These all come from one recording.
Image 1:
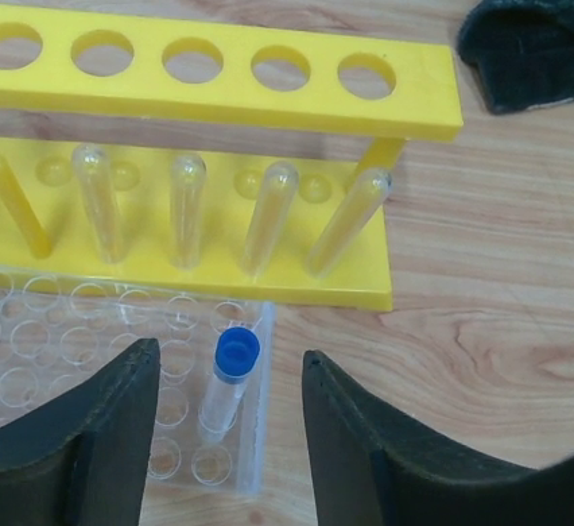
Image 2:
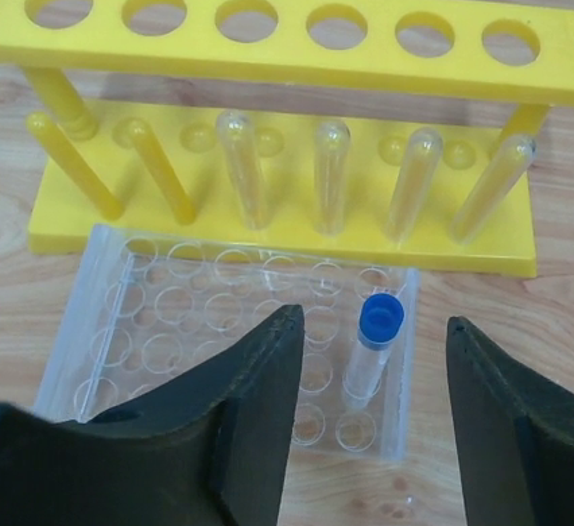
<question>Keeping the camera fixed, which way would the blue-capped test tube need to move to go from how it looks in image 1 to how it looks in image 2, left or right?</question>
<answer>Right</answer>
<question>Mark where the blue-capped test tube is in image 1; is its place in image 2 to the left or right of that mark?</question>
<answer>Right</answer>
